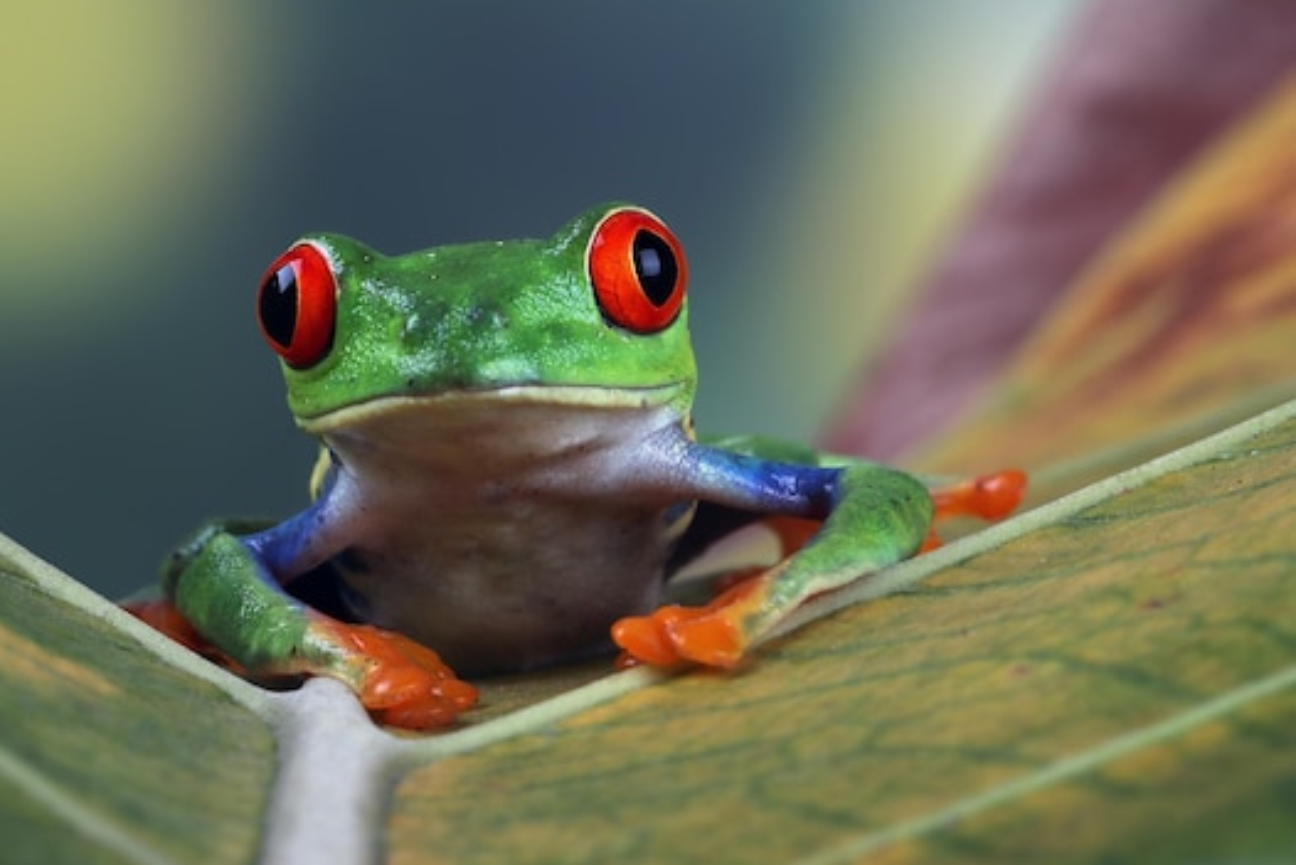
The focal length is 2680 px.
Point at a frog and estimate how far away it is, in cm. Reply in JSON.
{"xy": [518, 476], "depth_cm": 12.8}
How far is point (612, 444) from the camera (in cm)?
12.9
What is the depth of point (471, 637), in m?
0.14
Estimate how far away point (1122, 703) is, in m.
0.09
